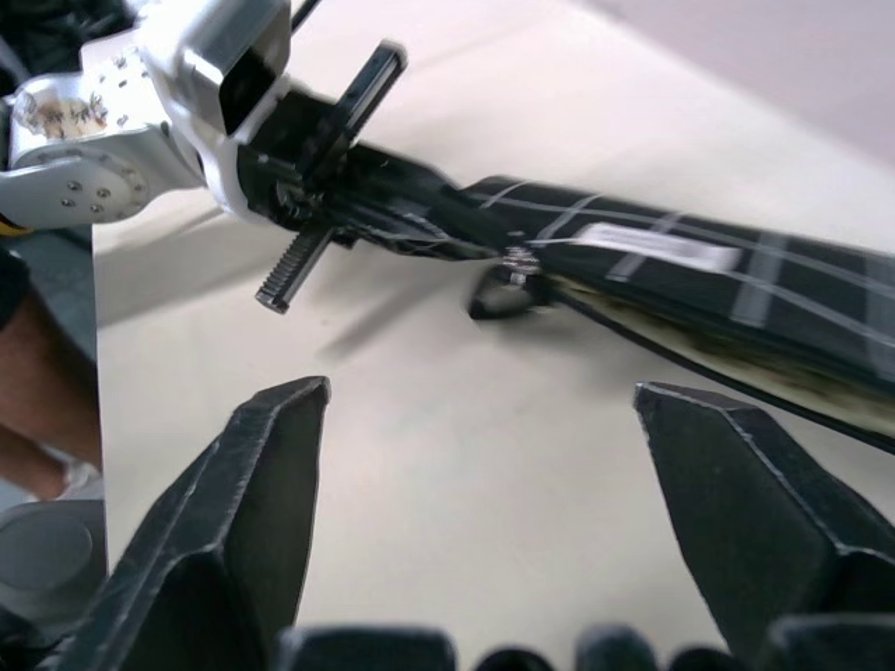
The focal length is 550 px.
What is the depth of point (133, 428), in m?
0.257
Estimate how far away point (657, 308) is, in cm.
18.0
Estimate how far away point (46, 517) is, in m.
0.347
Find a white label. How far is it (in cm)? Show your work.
Position in the image: (678, 250)
Edges: (582, 231), (736, 263)
Apparent size = sqrt((736 - 582)**2 + (263 - 231)**2) = 157 px
Physical size ~ 5.4 cm
Depth = focal length * physical size / apparent size = 550 * 5.4 / 157 = 18.9 cm
